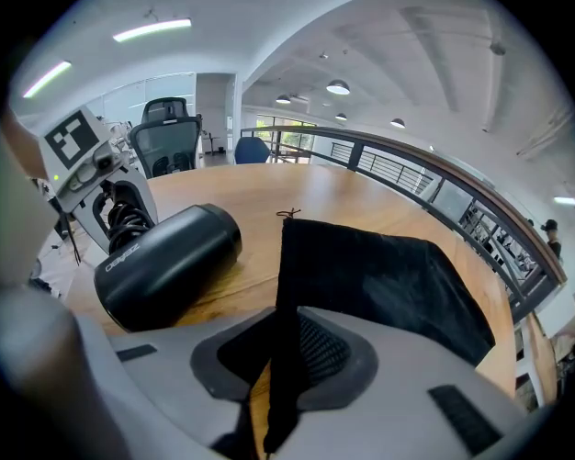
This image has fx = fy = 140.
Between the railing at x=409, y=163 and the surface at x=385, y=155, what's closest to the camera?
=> The railing at x=409, y=163 is the nearer one.
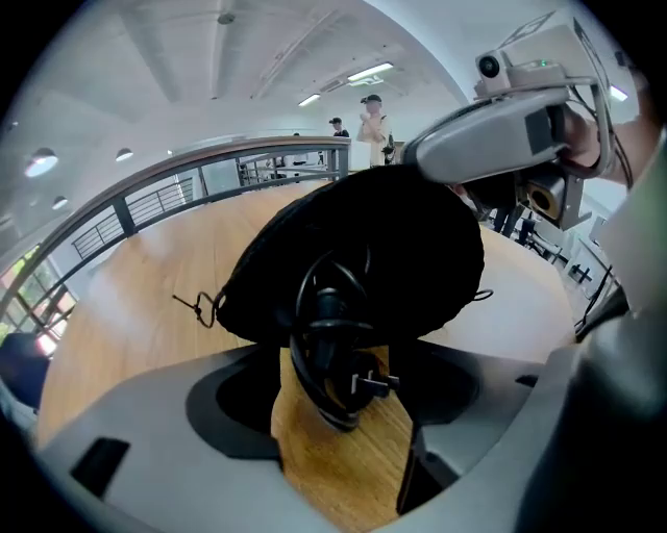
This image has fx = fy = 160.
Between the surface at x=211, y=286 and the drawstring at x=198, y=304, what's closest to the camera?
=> The drawstring at x=198, y=304 is the nearer one.
